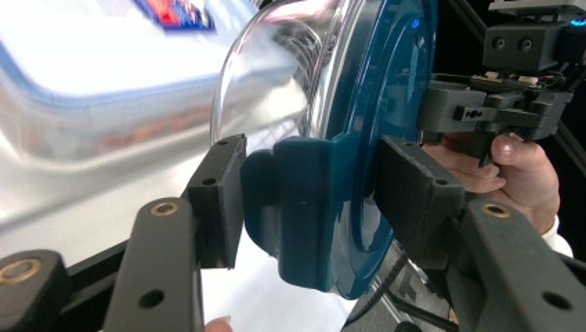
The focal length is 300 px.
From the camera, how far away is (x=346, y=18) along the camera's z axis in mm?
97

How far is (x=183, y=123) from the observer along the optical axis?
1.573 ft

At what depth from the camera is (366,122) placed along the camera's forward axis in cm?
10.3

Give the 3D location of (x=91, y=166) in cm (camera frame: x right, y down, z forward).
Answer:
(-24.4, 0.0, 36.1)

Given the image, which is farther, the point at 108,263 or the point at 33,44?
the point at 33,44

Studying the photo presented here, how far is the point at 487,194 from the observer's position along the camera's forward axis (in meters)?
0.26

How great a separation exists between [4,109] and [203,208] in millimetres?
404

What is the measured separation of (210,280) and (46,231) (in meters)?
0.19

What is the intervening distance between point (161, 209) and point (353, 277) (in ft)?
0.31

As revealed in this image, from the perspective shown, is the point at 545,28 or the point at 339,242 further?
the point at 545,28

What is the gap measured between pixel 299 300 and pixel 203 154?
10.77 inches

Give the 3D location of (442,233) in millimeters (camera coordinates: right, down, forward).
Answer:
(41, 18, 81)

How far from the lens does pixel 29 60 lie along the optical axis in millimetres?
376

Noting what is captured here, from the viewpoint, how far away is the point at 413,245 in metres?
0.09

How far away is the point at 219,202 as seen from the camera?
0.08 m

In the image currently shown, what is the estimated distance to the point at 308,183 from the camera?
3.74 inches

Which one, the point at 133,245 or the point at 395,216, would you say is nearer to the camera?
the point at 133,245
